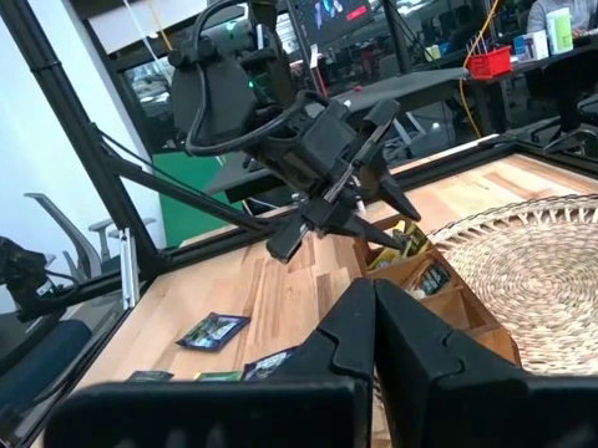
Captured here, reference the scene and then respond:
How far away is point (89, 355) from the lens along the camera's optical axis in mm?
585

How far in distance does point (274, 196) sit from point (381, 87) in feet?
1.87

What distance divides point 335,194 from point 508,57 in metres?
2.34

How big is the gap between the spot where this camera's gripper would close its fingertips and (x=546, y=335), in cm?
26.7

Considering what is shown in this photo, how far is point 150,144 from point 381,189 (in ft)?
13.89

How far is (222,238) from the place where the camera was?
837 millimetres

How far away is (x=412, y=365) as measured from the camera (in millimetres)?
67

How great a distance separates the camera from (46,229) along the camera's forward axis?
2.66 m

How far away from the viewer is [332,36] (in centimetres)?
123.5

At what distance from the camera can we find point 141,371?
490 mm

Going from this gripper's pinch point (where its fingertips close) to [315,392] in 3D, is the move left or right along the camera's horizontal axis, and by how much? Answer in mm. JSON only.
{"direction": "left", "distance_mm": 20}

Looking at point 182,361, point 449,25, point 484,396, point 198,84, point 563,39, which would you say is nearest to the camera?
point 484,396

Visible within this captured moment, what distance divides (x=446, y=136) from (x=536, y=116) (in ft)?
2.26

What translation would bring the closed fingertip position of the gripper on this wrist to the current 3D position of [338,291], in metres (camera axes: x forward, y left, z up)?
(0.389, -0.028, -0.065)

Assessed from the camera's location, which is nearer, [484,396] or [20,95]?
[484,396]

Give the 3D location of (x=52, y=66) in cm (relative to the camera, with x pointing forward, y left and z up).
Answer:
(68.0, 38.9, 25.1)

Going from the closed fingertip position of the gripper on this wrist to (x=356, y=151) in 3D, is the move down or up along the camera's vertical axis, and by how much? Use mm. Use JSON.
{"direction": "up", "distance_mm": 85}

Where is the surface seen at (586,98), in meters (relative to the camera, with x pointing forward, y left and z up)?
(2.391, -1.833, 0.803)

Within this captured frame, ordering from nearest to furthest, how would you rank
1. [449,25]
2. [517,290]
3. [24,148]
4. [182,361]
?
[517,290] → [182,361] → [24,148] → [449,25]

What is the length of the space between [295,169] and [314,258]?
10.83 inches

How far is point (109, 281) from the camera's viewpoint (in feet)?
2.73

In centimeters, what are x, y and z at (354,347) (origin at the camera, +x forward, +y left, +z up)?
(6.7, -0.9, -2.1)

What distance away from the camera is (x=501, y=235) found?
460mm

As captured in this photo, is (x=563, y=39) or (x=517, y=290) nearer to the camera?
(x=517, y=290)

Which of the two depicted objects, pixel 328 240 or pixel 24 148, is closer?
pixel 328 240

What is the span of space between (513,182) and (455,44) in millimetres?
3197

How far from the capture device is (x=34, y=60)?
2.199ft
